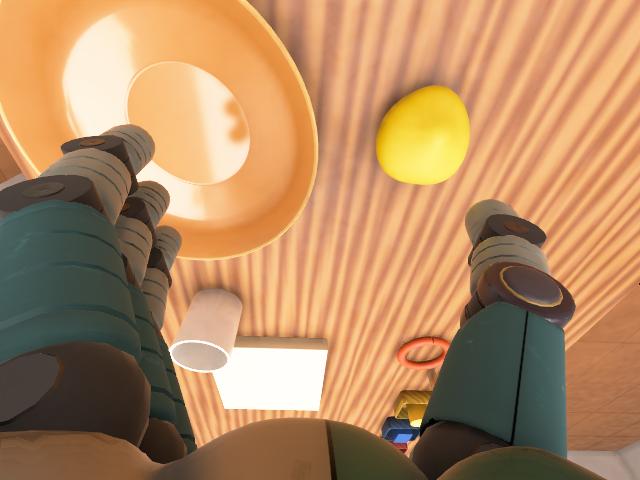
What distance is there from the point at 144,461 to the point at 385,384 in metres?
0.689

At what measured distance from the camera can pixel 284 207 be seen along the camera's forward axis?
0.308m

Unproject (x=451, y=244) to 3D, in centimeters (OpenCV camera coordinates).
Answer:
(18.2, 0.6, 39.4)

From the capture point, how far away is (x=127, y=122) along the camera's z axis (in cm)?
28.5

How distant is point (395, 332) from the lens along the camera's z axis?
52.2 centimetres

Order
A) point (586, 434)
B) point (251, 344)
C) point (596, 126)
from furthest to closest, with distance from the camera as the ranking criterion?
1. point (586, 434)
2. point (251, 344)
3. point (596, 126)

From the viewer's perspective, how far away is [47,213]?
0.085m

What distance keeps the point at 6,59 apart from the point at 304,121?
0.226 meters

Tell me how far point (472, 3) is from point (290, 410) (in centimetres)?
82.6

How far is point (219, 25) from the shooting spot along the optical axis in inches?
8.95

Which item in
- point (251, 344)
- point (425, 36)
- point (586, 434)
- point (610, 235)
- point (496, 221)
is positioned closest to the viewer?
point (496, 221)

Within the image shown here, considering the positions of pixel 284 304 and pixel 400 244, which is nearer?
pixel 400 244

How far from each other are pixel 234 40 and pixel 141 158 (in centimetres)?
14.1

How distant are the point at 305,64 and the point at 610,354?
2798mm

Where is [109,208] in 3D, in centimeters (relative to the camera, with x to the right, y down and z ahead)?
(-8.6, -1.3, 11.6)

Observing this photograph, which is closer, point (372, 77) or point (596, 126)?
point (372, 77)

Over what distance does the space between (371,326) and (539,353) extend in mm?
432

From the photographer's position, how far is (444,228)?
1.238 feet

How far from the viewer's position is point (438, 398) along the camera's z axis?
0.301ft

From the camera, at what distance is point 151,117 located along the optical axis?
0.928 ft

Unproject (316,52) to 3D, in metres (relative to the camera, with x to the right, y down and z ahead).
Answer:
(-0.003, -0.168, 0.256)

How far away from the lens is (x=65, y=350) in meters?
0.053

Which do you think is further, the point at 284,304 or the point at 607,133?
the point at 284,304
